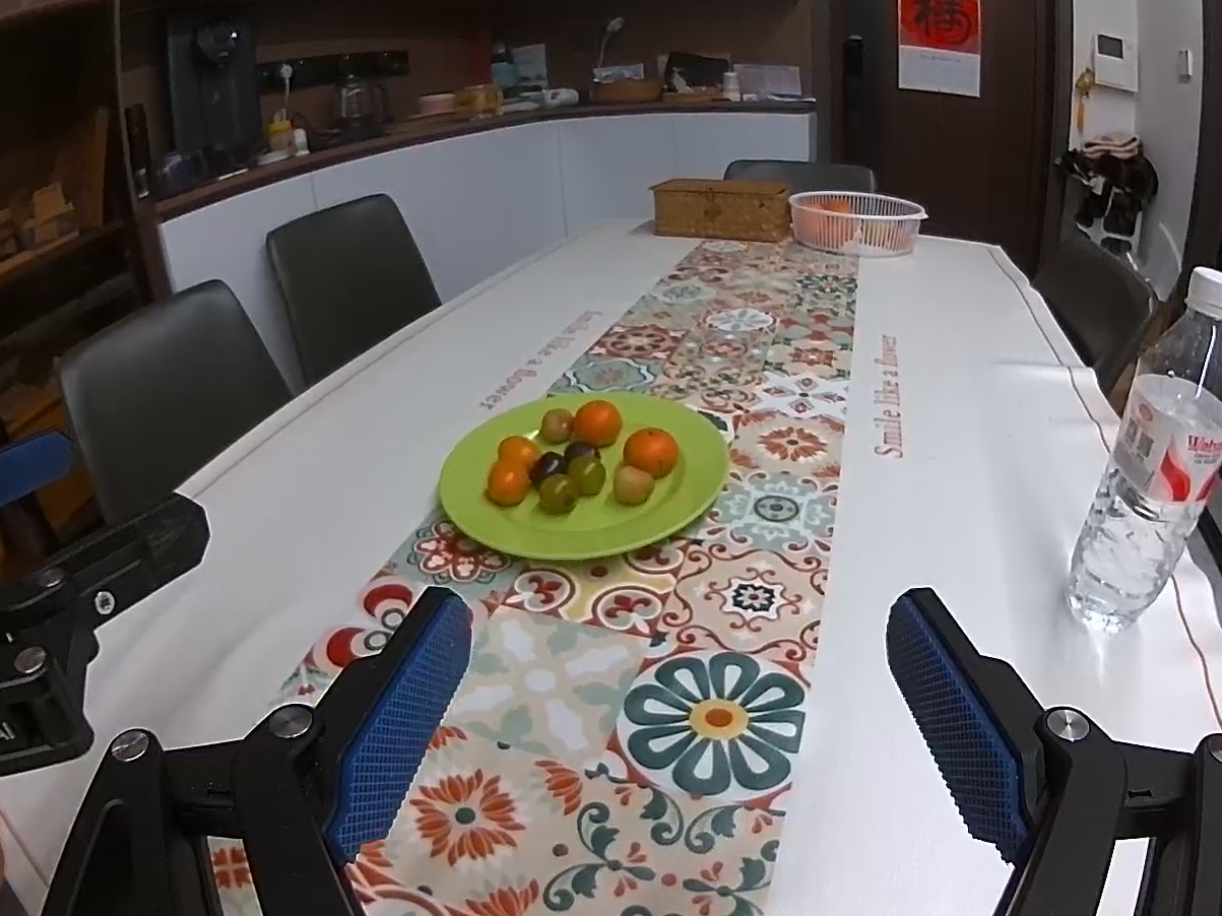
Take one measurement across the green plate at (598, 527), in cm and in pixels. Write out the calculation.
Real span ~ 21.5 cm
Edge pixels: (439, 480), (725, 472)
Apparent span = sqrt((725 - 439)**2 + (480 - 472)**2) = 286 px
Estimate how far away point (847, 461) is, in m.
0.493
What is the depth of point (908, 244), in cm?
105.1
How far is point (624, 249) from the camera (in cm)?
110.2
